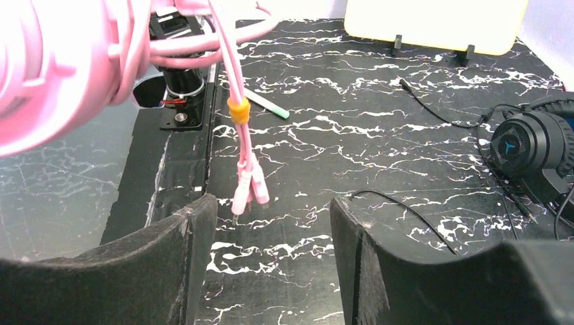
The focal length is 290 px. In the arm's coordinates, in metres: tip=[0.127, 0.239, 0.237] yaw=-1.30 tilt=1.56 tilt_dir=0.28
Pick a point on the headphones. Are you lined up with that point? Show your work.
Headphones: at (533, 137)
Going straight down, the gripper lands at: (274, 311)
Gap right in the picture ≈ 0.334 m
Gap up in the picture ≈ 0.186 m
Picture right, in the arm's axes = (cos(yaw), sin(yaw)) = (cos(-1.30), sin(-1.30)) = (0.267, -0.964)
Picture up, in the arm's axes = (-sin(yaw), cos(yaw)) = (0.964, 0.267)
Move = gap right · picture right + gap up · picture up = 0.334 · (0.267, -0.964) + 0.186 · (0.964, 0.267) = (0.268, -0.272) m
Target = tip + move = (0.127, 0.239) + (0.268, -0.272) = (0.395, -0.033) m
Length of the move = √(0.268² + (-0.272)²) = 0.382 m
Lined up (within 0.02 m)? 0.382 ≥ 0.02, so no
